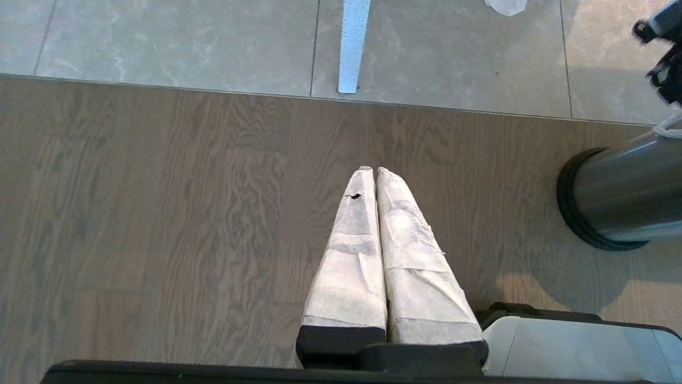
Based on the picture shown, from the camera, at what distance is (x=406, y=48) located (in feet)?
2.703

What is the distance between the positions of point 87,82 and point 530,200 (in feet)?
3.347

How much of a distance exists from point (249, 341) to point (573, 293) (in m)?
0.671

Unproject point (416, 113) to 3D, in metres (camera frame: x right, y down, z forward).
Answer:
(0.173, -0.194, 0.789)

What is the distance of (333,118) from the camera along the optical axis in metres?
0.779

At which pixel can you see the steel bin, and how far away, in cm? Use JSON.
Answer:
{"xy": [623, 194], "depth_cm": 60.8}

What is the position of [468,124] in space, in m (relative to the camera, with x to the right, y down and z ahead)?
(0.291, -0.168, 0.789)

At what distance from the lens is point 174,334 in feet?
2.186

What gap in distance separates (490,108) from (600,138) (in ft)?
0.867

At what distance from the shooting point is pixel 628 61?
0.841 m

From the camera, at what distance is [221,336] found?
2.194ft

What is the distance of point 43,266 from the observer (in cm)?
68.5

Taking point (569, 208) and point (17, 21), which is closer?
point (569, 208)

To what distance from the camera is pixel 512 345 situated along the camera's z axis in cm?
44.9

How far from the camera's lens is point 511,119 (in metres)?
0.795

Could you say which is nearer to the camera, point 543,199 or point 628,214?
point 628,214

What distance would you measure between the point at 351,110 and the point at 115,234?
22.12 inches

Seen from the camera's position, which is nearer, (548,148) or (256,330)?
(256,330)
